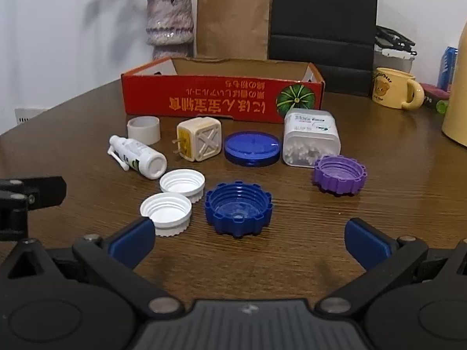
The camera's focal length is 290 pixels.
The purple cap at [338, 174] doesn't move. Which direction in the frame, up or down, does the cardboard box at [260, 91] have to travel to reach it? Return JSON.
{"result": "down"}
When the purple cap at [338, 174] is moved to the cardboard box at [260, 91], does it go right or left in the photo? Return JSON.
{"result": "left"}
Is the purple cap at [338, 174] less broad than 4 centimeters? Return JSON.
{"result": false}
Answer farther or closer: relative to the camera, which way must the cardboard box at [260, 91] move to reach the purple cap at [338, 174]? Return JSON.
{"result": "closer"}
